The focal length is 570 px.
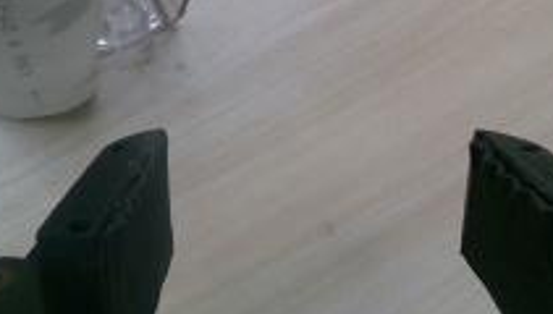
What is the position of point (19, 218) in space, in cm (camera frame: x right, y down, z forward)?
(-8.8, 2.1, 19.3)

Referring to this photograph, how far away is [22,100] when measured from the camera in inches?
6.65

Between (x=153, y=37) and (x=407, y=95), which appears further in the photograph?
(x=407, y=95)

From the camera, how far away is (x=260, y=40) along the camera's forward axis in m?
0.23

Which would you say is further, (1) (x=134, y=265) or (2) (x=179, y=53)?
(2) (x=179, y=53)

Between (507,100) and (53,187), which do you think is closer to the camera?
(53,187)

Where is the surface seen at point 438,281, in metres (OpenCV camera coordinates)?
(0.066, 0.051, 0.236)

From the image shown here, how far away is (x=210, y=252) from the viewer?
0.21m

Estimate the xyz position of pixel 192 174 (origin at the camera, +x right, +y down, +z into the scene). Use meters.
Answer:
(-0.031, 0.006, 0.212)

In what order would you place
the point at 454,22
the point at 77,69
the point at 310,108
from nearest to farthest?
the point at 77,69, the point at 310,108, the point at 454,22

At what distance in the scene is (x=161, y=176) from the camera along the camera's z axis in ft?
0.32

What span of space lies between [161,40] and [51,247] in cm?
15.6

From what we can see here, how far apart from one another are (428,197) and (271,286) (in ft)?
0.25

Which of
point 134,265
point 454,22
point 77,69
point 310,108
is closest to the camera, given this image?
point 134,265

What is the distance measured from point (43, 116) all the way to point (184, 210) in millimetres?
60

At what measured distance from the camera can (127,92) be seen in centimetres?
20.8

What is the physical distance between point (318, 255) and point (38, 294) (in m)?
0.17

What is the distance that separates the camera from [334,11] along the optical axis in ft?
0.77

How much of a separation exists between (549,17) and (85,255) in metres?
0.26

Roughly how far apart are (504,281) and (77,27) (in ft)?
0.35

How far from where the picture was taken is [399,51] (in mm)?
242

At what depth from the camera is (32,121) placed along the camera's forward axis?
0.20m

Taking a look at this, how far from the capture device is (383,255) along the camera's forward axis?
230 mm
